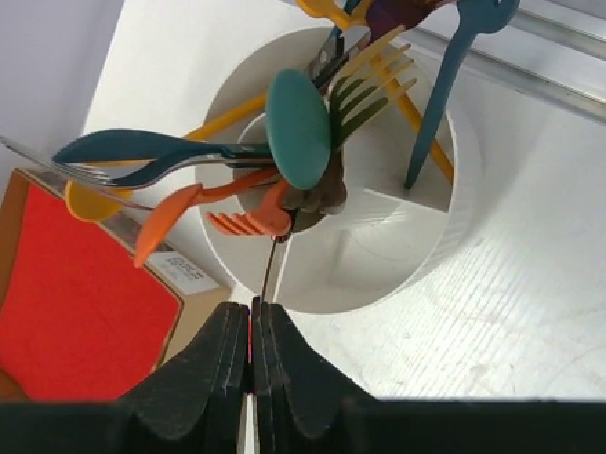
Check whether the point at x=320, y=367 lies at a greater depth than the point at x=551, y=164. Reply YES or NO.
NO.
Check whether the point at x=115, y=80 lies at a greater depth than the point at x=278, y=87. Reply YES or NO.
YES.
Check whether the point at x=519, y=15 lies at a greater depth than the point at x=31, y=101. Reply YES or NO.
NO.
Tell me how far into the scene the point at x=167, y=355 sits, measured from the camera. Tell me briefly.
It's 37.9 cm away.
